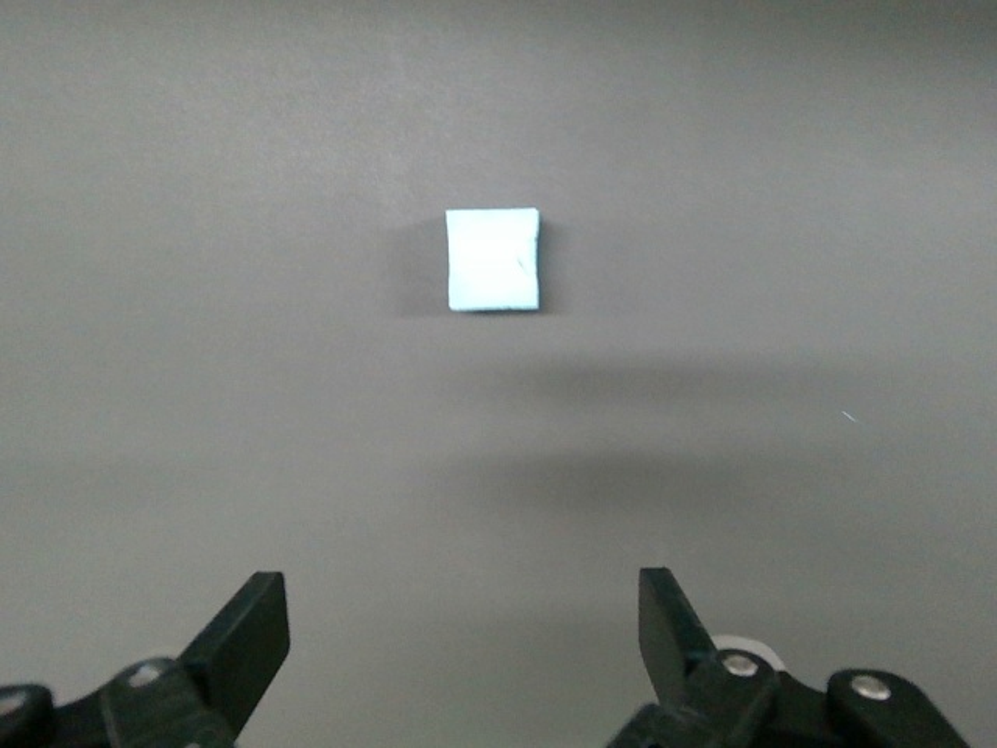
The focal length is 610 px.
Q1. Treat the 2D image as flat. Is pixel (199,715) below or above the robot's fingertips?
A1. In the 2D image, pixel (199,715) is below the robot's fingertips.

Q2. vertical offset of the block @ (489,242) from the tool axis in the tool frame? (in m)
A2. Move 0.130 m up.

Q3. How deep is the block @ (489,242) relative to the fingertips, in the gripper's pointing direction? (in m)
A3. Close to 0.230 m.

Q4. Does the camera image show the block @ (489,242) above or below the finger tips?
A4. In the camera image, the block @ (489,242) is above the finger tips.

